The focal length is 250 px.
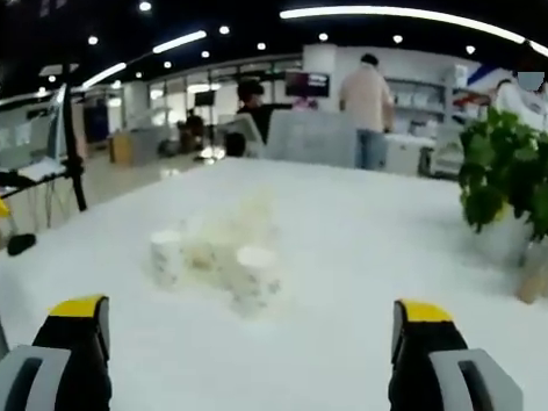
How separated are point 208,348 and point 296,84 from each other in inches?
120.31

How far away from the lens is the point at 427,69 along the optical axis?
12.083 ft

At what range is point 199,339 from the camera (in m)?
0.257

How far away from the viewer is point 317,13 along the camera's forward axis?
2729 millimetres

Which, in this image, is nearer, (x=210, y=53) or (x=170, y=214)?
(x=170, y=214)

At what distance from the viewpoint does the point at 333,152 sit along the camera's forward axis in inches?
42.55

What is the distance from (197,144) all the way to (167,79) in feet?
6.455

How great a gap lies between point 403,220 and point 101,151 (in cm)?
673.6

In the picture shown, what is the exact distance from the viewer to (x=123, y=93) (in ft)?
15.749

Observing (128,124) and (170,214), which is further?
(128,124)

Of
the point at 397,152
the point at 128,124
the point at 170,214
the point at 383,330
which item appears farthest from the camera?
the point at 128,124

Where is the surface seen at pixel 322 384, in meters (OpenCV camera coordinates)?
(0.055, 0.187, 0.203)

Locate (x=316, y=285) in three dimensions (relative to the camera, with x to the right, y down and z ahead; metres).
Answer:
(0.067, 0.122, 0.362)

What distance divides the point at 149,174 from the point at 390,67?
5.221 m

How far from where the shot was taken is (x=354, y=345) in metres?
0.250

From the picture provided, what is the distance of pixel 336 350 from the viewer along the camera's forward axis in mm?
247

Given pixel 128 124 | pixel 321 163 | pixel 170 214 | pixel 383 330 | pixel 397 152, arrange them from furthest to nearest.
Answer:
pixel 128 124 → pixel 397 152 → pixel 321 163 → pixel 170 214 → pixel 383 330

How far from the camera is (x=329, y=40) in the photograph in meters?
4.297

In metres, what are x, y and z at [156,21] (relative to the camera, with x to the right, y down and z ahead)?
(-1.888, -3.086, 2.893)

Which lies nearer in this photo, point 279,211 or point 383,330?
point 383,330

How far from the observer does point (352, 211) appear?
620mm

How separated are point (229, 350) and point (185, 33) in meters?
5.151

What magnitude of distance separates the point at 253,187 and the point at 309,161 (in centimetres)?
42.1
